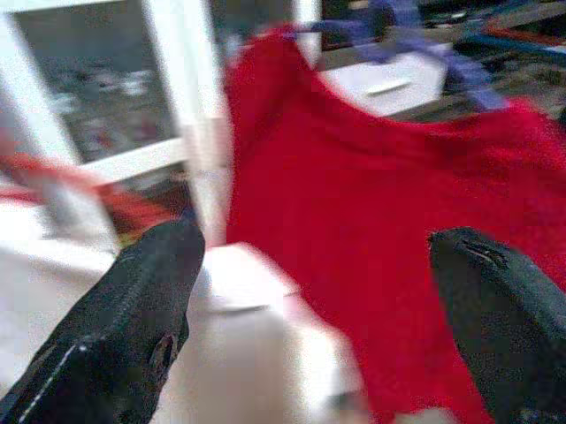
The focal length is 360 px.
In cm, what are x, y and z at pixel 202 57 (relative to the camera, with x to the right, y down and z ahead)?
(-19.4, -35.3, 81.6)

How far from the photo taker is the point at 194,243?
0.095m

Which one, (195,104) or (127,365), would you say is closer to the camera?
(127,365)

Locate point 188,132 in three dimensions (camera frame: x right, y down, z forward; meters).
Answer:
(-0.239, -0.195, 0.872)

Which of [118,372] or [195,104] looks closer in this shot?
[118,372]

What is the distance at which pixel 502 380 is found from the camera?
7.1 cm

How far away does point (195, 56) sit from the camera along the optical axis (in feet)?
2.636

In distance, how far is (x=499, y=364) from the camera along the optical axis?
72mm

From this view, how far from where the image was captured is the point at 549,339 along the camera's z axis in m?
0.061

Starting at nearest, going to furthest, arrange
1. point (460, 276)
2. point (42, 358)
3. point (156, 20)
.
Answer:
1. point (42, 358)
2. point (460, 276)
3. point (156, 20)

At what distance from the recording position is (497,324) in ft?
0.239

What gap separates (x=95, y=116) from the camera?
863 millimetres

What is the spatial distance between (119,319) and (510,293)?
2.75 inches

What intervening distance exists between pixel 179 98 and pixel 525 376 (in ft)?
2.854

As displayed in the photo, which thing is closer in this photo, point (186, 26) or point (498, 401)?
point (498, 401)

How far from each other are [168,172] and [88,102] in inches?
9.57

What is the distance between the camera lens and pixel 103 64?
819 mm

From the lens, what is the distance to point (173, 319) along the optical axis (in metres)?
0.078

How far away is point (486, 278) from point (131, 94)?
93.5 cm

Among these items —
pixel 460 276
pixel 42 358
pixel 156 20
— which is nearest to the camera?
pixel 42 358

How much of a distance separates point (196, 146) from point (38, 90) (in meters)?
0.340

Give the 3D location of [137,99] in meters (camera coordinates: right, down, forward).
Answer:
(-0.364, -0.275, 0.869)
